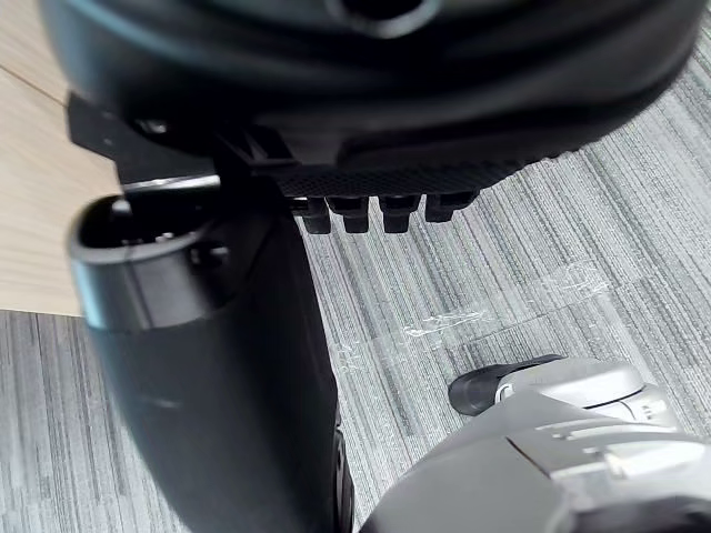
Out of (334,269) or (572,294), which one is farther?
(334,269)

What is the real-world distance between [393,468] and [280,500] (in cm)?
58.3

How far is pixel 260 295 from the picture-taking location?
2.42 inches

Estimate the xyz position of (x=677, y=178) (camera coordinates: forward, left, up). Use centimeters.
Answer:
(52.8, -50.5, 14.9)

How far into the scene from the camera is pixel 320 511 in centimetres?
8.2

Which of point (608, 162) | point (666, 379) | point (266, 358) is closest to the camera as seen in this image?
point (266, 358)

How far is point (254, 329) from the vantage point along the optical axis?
0.062 metres

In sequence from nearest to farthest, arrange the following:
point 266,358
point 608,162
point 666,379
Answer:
point 266,358, point 666,379, point 608,162

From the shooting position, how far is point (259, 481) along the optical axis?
0.067 metres

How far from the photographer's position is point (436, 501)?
7.9 cm

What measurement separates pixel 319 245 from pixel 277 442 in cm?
62.7

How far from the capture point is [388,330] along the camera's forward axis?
2.016 ft

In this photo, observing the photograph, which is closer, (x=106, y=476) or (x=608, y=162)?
(x=608, y=162)

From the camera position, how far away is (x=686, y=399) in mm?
474

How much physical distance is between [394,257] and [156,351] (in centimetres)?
59.1

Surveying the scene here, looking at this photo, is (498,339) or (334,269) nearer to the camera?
(498,339)

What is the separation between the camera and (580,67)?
51 millimetres

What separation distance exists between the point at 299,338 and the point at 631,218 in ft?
2.145

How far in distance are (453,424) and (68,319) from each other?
0.948 meters

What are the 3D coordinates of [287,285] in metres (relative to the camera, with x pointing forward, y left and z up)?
(0.068, 0.015, -0.003)

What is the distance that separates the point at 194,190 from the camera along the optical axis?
0.181ft

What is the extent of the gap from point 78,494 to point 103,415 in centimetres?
18.6

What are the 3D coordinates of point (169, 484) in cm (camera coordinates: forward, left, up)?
(6.5, 3.8, -4.2)
